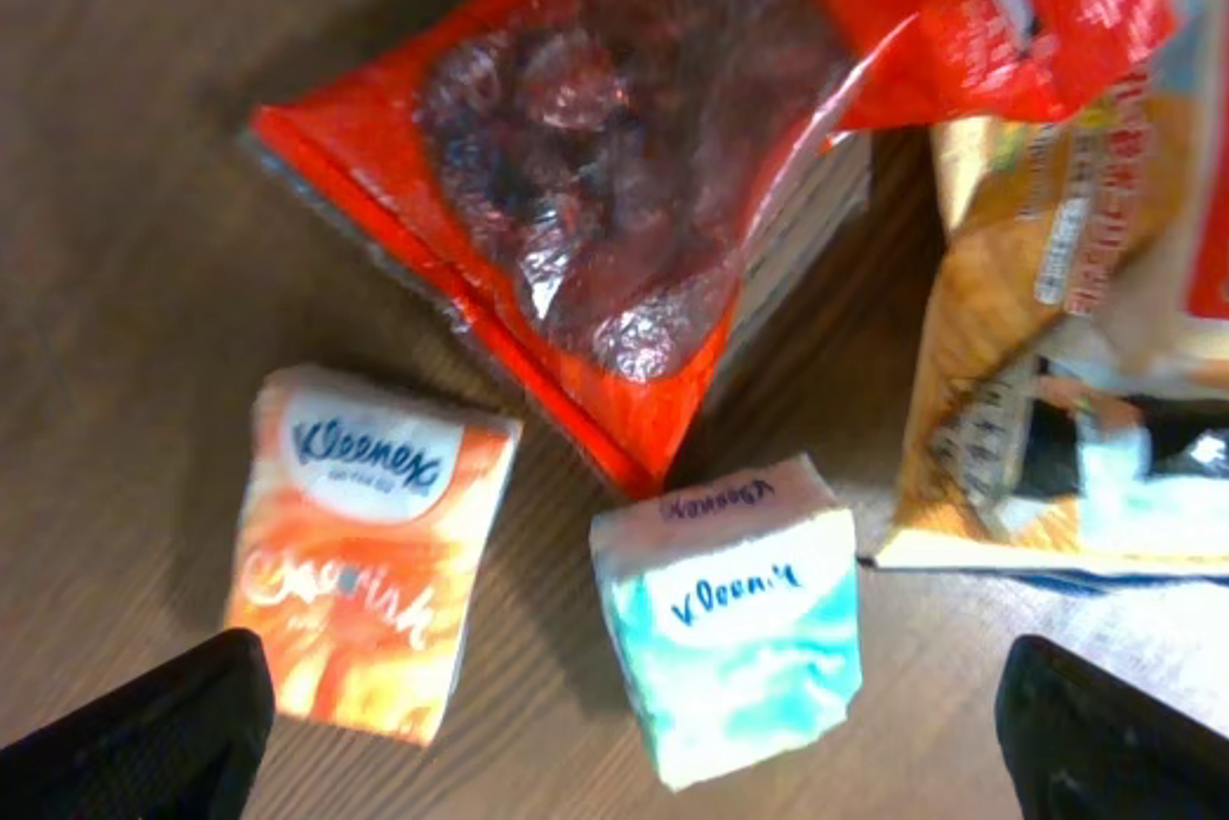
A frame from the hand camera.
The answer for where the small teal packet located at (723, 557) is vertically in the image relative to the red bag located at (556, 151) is down.
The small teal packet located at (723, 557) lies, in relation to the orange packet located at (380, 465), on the right side of it in the image.
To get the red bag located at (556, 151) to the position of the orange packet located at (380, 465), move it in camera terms 3.8 centimeters to the left, 6.0 centimeters down and 1.3 centimeters forward.
